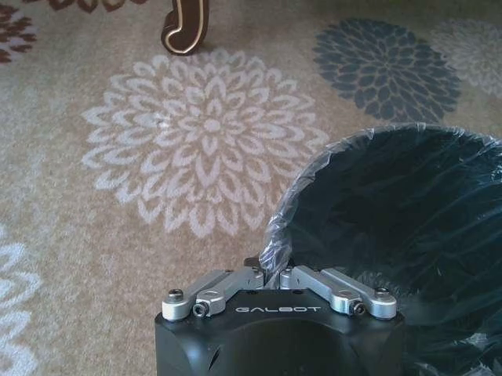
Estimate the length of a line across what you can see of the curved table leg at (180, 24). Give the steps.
True size ≈ 8.9 cm
Endpoints: (165, 22), (206, 30)
Apparent size = √((206 − 165)² + (30 − 22)²) = 42 px
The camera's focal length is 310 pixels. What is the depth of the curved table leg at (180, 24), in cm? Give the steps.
Depth = focal length × true size ÷ apparent size = 310 × 8.9 ÷ 42 = 65.7 cm
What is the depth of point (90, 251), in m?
0.445
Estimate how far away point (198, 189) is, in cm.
51.9
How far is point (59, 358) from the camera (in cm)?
38.0
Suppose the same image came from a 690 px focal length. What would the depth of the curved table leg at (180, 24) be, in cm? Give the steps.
Depth = focal length × true size ÷ apparent size = 690 × 8.9 ÷ 42 = 146.2 cm
